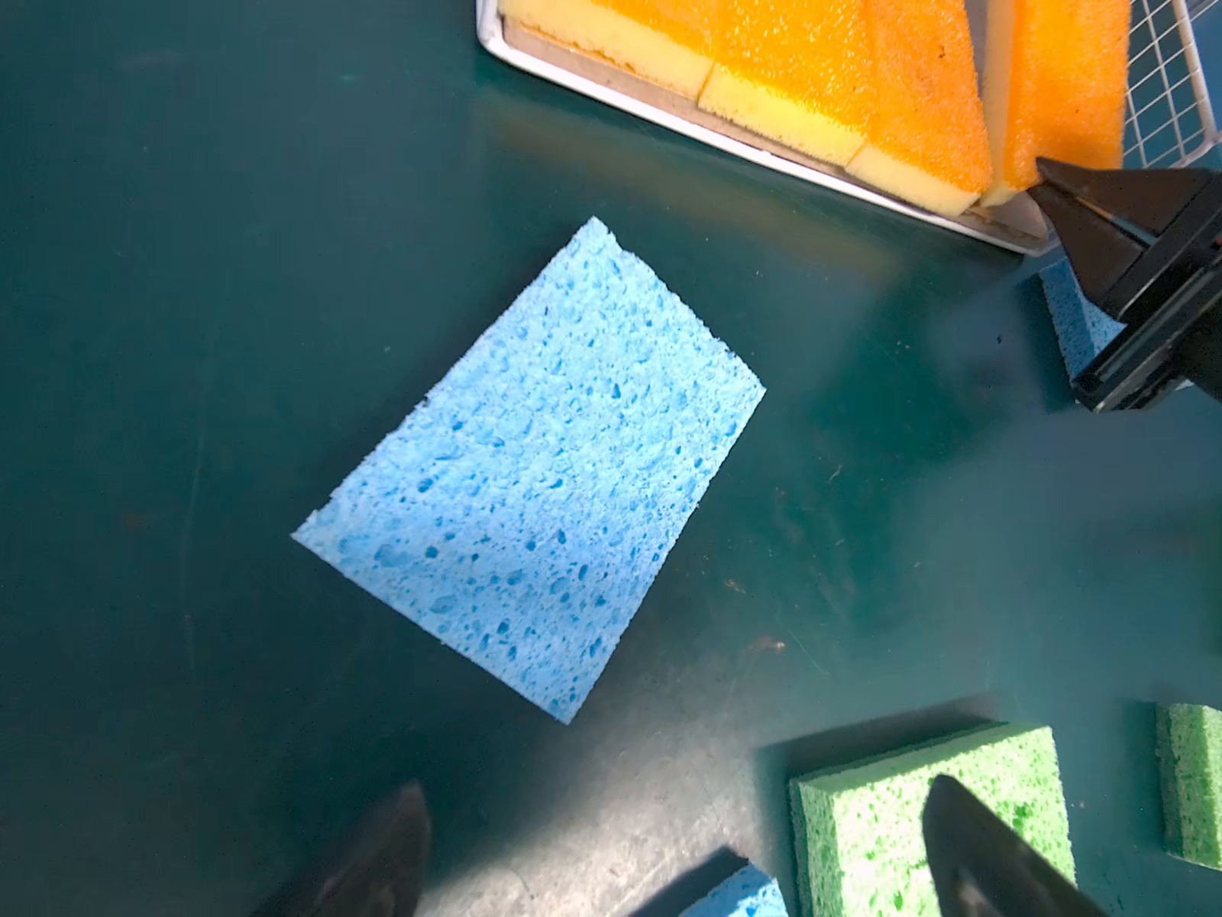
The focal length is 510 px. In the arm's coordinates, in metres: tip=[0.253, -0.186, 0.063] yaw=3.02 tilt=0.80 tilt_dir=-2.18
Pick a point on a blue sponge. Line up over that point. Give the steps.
Blue sponge: pixel (509, 517)
Going straight down, the gripper lands at: (580, 751)
Error right in the image ~ -0.026 m
Error up in the image ~ 0.056 m
Image right, in the arm's axes = (cos(yaw), sin(yaw)) = (cos(3.02), sin(3.02)) = (-0.993, 0.121)
Image up, in the arm's axes = (-sin(yaw), cos(yaw)) = (-0.121, -0.993)
Move = error right * image right + error up * image up = -0.026 * (-0.993, 0.121) + 0.056 * (-0.121, -0.993) = (0.019, -0.059) m
Goal = tip + move = (0.253, -0.186) + (0.019, -0.059) = (0.272, -0.245) m
Length of the move = sqrt(0.019**2 + (-0.059)**2) = 0.062 m
Already lined up (within 0.02 m)? 0.062 >= 0.02, so no
